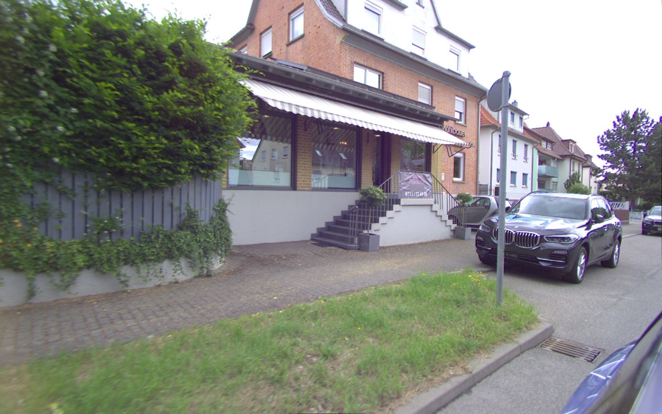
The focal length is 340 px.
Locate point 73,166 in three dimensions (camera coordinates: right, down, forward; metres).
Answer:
(-3.10, -0.44, 4.19)

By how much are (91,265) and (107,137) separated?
5.14 ft

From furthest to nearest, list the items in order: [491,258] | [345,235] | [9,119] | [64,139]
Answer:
1. [345,235]
2. [491,258]
3. [64,139]
4. [9,119]

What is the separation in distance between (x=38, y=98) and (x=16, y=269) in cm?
186

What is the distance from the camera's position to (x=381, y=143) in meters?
12.3

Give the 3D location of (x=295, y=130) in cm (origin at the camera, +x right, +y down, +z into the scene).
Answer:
(-87, -195, 957)

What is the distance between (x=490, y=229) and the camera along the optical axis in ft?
24.7

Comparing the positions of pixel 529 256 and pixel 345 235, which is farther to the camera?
pixel 345 235

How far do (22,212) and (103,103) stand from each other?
4.91 ft

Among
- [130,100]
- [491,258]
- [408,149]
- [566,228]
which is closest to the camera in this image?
[130,100]

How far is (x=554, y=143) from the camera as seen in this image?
155ft

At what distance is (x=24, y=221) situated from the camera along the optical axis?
12.9 ft

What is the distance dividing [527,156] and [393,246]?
105ft

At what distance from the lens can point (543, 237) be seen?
6.49 metres

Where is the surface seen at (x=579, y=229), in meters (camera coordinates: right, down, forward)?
(4.83, 0.48, 6.53)

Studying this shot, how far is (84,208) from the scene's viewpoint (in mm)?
4318

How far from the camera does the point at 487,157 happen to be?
2838 centimetres

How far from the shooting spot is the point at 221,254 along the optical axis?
6066 mm

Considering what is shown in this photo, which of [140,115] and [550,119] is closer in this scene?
[140,115]

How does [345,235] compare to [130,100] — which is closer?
[130,100]

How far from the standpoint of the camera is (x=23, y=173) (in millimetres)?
3863

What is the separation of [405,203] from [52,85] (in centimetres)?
847

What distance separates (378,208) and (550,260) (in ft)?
15.1
